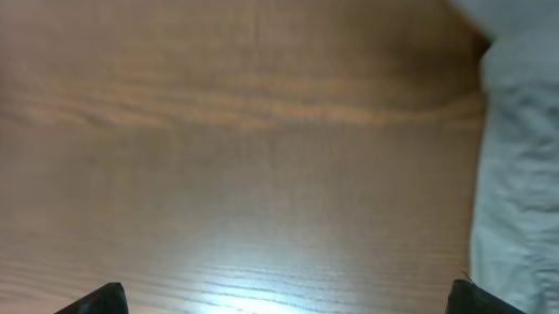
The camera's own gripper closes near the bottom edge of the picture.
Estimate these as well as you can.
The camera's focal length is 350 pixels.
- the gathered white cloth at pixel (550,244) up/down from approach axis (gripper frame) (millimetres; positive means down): +86
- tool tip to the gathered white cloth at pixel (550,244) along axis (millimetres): 157
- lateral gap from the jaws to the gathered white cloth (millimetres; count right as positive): +209
